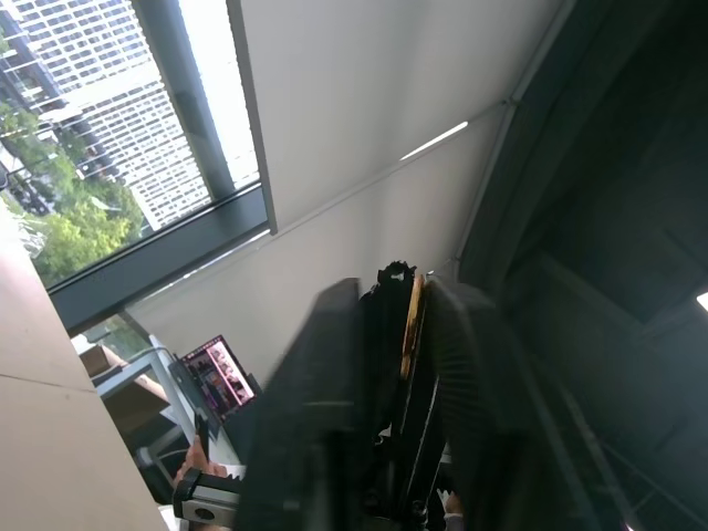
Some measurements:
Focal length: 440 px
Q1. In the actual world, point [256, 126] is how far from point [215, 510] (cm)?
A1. 131.3 cm

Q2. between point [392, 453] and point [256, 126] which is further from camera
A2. point [256, 126]

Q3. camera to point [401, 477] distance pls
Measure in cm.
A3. 11.0 cm

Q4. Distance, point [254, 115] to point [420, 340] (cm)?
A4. 132.9 cm

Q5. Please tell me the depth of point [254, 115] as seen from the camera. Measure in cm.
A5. 130.1 cm

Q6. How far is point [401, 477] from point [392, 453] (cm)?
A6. 0.8 cm

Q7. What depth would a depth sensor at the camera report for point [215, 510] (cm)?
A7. 15.0 cm

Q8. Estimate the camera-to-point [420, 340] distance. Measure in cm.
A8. 9.5 cm

